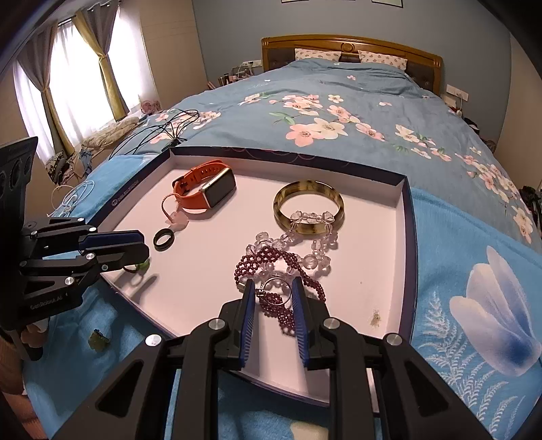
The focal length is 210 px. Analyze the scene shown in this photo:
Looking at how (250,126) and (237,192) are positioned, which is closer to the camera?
(237,192)

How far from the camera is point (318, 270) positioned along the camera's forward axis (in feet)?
0.470

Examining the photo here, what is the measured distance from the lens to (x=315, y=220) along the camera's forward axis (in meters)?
0.159

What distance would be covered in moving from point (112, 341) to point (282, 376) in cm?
13.7

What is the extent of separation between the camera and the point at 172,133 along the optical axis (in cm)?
68.1

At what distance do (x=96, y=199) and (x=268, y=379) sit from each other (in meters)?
0.359

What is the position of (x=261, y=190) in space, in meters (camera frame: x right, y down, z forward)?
(-0.011, -0.045, 0.207)

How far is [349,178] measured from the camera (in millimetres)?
184

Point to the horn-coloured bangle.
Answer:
(308,206)

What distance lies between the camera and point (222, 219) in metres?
0.186

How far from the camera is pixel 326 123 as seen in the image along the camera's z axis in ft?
1.429

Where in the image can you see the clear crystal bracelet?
[305,244]

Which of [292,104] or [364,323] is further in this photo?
[292,104]

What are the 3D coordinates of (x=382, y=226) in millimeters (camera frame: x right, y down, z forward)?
(96, -7, 162)

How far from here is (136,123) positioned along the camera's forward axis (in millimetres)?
1640

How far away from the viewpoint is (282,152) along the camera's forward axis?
20.1 centimetres

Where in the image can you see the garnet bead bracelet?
(267, 260)

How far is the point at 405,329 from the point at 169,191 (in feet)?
0.867

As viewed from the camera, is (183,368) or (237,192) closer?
(183,368)

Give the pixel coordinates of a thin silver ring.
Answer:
(275, 288)

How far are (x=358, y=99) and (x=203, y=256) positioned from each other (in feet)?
2.917
